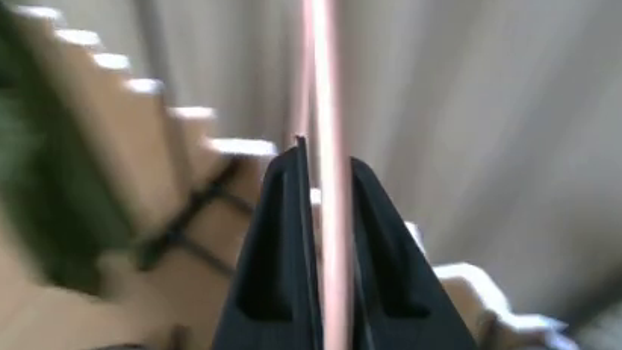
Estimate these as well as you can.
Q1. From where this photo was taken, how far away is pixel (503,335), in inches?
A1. 43.2

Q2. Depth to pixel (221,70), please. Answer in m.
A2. 1.134

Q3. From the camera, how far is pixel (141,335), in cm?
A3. 107.8

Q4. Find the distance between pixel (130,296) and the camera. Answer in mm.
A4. 1128

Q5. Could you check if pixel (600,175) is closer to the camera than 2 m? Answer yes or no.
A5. yes

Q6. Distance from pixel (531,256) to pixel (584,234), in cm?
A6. 16.0

